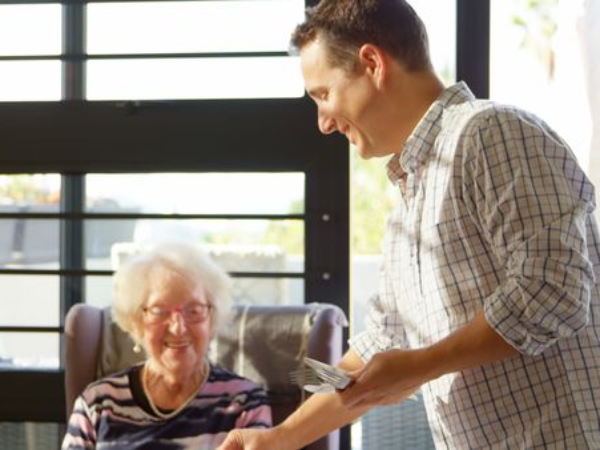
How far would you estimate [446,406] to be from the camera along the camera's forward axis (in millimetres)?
1514

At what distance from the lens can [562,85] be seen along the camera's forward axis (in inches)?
121

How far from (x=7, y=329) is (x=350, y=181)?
3.90 feet

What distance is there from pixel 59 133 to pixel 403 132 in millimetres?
2001

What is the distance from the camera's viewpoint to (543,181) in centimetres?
135

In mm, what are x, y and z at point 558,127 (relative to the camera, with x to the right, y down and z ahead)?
(729, -276, 3075)

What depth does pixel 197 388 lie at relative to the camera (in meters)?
2.79

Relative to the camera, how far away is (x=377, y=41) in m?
1.55

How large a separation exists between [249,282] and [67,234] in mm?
614

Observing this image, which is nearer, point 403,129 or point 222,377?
point 403,129

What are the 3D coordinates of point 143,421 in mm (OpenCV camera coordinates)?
(-400, 500, 2735)

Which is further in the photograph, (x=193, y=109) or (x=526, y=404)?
(x=193, y=109)

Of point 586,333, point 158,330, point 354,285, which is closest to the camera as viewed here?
point 586,333

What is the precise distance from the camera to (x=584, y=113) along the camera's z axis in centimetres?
303

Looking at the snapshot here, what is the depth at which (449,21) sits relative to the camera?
3261mm

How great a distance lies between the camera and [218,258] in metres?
3.33

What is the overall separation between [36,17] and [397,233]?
213 centimetres

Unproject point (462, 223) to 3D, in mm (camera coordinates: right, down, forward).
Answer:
(213, -3, 1428)

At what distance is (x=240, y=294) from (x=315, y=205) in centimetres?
37

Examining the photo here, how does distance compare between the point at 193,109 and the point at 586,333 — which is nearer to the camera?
the point at 586,333

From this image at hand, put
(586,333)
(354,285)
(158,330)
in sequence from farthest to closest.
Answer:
(354,285), (158,330), (586,333)

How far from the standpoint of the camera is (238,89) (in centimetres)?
332

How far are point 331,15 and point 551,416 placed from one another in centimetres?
65
